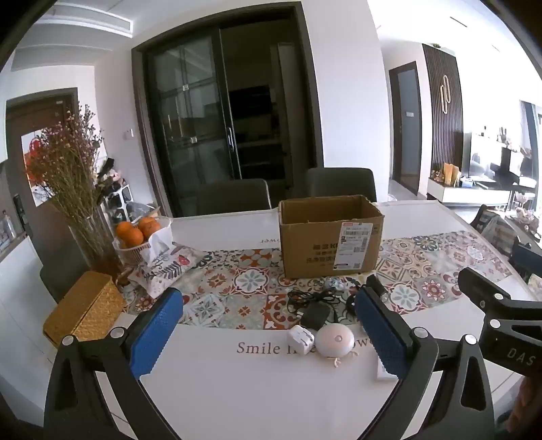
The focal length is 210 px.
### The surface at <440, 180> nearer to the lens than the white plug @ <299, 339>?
no

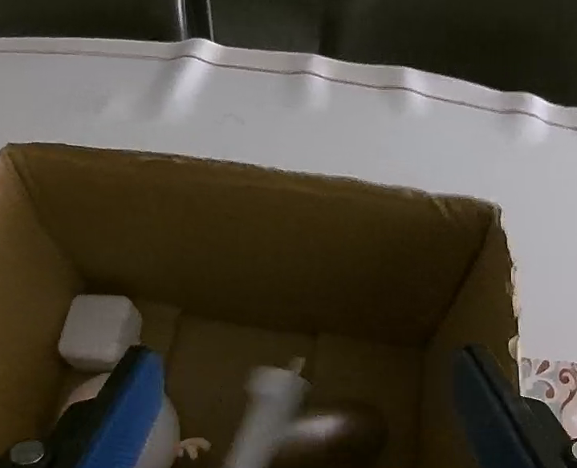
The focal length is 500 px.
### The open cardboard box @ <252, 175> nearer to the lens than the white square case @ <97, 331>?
yes

